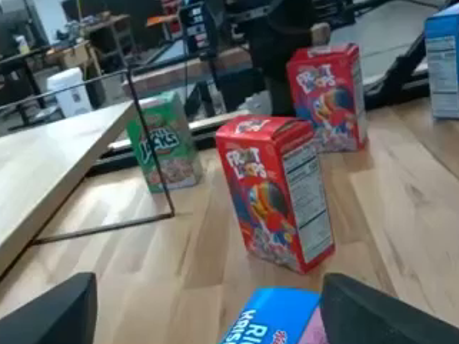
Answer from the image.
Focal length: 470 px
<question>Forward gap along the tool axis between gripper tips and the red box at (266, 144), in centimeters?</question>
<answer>24 cm</answer>
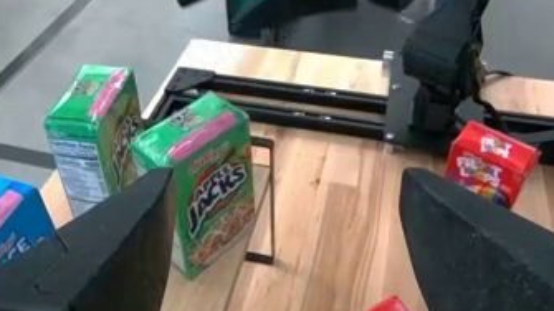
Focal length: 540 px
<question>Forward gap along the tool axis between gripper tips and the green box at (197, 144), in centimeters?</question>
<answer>22 cm</answer>
